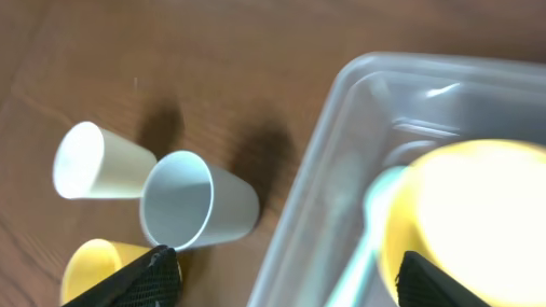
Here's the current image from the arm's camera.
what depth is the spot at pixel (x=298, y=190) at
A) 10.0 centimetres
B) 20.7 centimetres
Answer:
B) 20.7 centimetres
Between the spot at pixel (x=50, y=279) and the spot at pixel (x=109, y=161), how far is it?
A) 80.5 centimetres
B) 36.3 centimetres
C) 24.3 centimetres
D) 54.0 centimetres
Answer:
C) 24.3 centimetres
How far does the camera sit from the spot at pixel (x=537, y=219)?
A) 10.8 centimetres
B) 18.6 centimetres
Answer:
B) 18.6 centimetres
